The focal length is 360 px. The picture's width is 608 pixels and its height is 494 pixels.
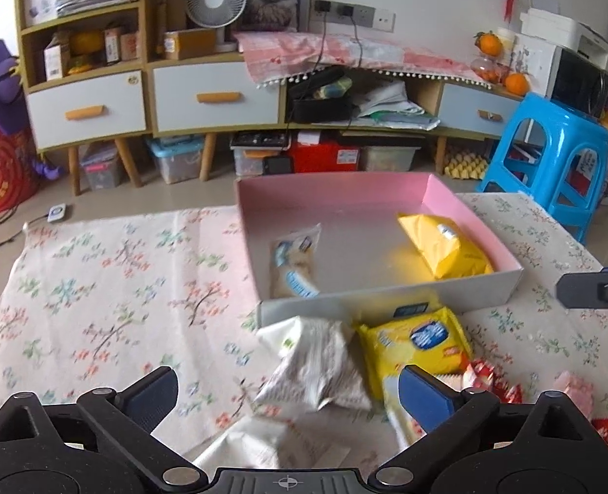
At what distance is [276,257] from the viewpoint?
316 mm

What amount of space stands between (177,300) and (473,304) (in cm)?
27.0

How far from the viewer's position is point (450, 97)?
3.659 ft

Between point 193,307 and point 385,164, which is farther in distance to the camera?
point 385,164

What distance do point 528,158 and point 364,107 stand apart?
0.794 metres

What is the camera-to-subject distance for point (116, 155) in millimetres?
1018

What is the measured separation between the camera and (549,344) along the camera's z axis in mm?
289

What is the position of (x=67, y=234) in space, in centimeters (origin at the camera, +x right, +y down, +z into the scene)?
(-27.7, -2.1, 36.4)

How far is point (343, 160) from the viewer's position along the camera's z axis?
3.904 feet

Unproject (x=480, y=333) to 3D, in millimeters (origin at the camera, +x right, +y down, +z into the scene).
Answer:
(161, 75, 296)

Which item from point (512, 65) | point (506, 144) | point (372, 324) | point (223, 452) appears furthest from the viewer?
point (512, 65)

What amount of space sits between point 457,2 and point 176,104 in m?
1.164

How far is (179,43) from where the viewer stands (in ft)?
2.749

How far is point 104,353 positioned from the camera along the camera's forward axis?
9.87 inches

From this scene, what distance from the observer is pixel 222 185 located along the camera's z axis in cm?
112.9

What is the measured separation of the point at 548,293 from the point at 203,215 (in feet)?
1.368

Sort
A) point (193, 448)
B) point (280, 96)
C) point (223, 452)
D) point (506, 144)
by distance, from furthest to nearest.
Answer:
point (506, 144) > point (280, 96) > point (193, 448) > point (223, 452)

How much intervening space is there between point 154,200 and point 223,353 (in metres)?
0.903

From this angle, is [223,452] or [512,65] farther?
[512,65]

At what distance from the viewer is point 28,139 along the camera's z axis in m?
0.961

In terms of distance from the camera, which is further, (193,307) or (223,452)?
(193,307)

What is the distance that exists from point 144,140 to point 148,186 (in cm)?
15.4

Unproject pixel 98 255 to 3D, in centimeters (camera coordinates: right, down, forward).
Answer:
(-21.8, 0.5, 34.3)
